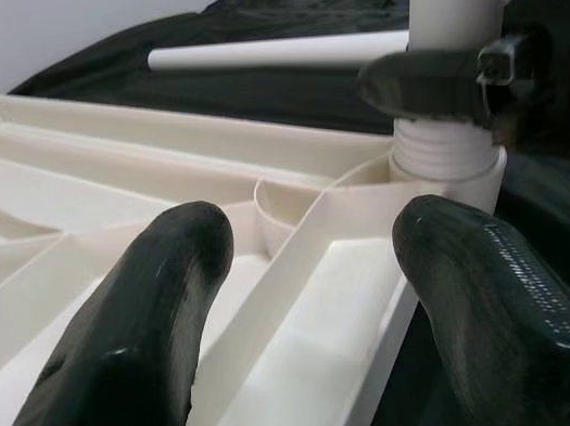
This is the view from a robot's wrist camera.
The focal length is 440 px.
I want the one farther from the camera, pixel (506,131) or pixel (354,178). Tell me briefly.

Pixel (354,178), by depth.

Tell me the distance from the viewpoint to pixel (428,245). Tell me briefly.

Pixel (428,245) sits about 0.086 m away.

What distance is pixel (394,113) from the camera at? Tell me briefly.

It's roughly 0.203 m from the lens.

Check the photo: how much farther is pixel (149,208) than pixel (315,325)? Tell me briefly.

It's 0.096 m farther away.

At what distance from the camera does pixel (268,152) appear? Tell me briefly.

I'd say 0.275 m.

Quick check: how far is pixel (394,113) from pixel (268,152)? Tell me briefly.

roughly 0.095 m

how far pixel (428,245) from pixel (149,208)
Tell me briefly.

roughly 0.211 m

